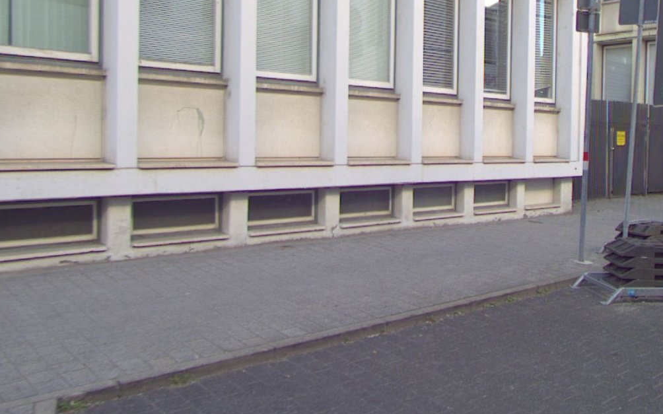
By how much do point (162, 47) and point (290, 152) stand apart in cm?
187

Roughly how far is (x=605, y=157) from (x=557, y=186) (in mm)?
2779

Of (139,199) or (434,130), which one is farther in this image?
(434,130)

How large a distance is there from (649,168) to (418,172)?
865cm

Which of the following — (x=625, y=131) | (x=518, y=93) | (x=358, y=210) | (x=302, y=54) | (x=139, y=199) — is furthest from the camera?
(x=625, y=131)

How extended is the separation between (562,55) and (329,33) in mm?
5187

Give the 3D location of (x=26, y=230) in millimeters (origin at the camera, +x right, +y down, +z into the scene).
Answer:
(-2780, 188, 6280)

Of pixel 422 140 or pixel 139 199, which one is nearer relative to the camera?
pixel 139 199

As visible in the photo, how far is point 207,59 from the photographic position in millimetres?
7140

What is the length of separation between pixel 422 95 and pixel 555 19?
3886mm

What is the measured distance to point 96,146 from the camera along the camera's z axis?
6.46 meters

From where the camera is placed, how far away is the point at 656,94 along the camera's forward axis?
23.3 ft

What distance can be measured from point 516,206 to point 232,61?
5.44m

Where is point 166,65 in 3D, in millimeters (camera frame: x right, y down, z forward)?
(-1692, -1417, 6833)

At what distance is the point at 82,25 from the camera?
6665 mm

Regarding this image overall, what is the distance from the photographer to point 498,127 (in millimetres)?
10143

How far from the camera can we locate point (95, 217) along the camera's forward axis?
21.6ft

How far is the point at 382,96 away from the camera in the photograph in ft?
28.2

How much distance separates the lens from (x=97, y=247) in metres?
6.42

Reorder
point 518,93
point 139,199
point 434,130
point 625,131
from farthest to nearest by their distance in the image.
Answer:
point 625,131
point 518,93
point 434,130
point 139,199

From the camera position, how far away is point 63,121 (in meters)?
6.26

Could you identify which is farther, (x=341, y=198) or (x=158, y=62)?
(x=341, y=198)

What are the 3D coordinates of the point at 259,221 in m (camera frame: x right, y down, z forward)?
(-0.82, 0.15, 7.72)
